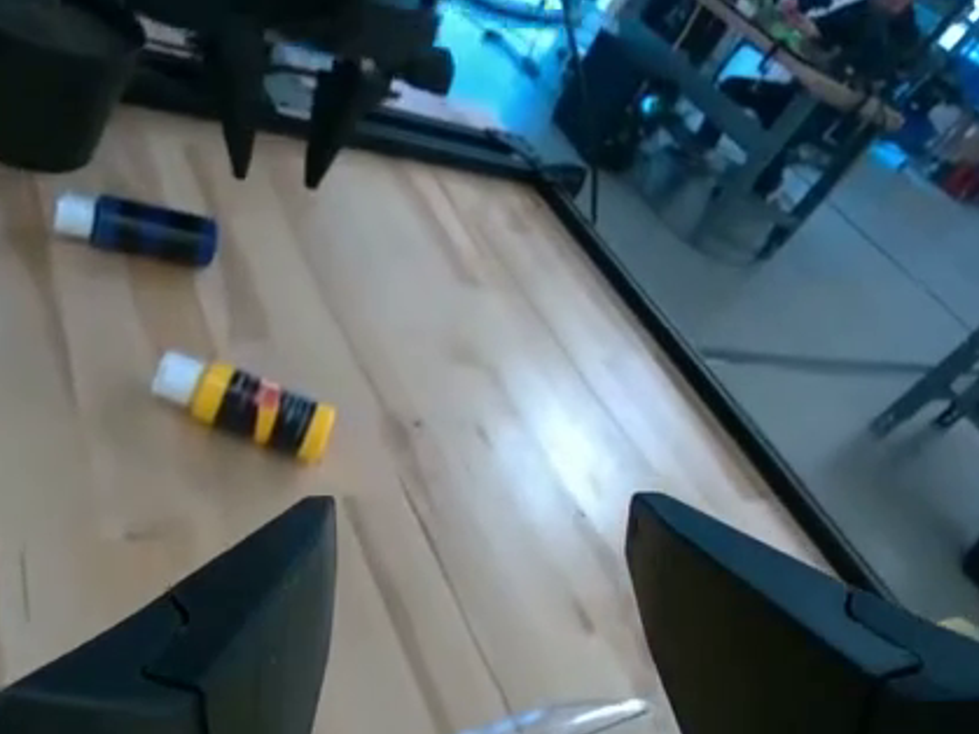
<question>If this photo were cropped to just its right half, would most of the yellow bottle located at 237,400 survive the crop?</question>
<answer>no</answer>
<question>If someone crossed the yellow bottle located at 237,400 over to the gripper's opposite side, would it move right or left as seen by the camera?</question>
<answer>right</answer>
